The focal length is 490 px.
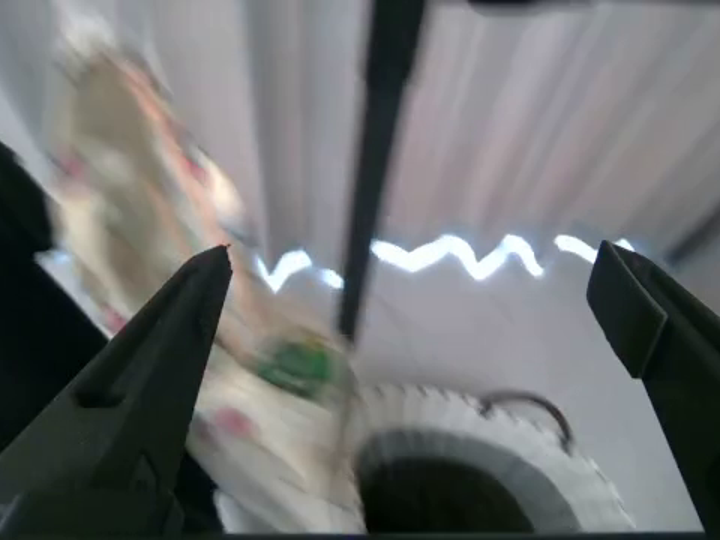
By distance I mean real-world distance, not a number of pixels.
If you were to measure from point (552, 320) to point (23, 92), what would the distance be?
129.4cm

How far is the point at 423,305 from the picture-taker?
4.313 ft

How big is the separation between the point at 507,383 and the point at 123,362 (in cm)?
124.0

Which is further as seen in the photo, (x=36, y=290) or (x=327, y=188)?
(x=327, y=188)

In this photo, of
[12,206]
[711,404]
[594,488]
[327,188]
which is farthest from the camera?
[327,188]

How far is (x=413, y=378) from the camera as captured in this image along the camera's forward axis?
48.53 inches

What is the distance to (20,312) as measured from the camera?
0.37 metres

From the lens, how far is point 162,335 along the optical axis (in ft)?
0.50

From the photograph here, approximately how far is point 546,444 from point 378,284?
26.86 inches

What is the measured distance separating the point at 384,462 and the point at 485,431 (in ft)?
0.83

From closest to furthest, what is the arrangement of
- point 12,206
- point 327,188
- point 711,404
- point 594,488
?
point 711,404
point 12,206
point 594,488
point 327,188

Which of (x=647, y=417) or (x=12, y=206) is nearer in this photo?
(x=12, y=206)

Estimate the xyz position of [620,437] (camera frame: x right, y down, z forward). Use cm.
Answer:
(64.7, 41.6, 117.4)

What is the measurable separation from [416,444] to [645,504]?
63.0cm

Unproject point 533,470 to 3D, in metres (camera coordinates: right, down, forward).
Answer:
(0.286, 0.330, 0.785)

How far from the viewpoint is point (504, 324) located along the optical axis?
52.18 inches

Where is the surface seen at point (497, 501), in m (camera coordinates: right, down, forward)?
(0.267, 0.450, 0.925)

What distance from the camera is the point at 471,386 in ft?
4.04

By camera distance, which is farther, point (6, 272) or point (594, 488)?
point (594, 488)

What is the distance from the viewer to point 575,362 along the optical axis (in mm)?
1275

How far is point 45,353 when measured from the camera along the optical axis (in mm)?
390

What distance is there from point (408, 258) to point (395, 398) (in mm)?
620

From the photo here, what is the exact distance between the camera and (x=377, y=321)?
4.232 ft
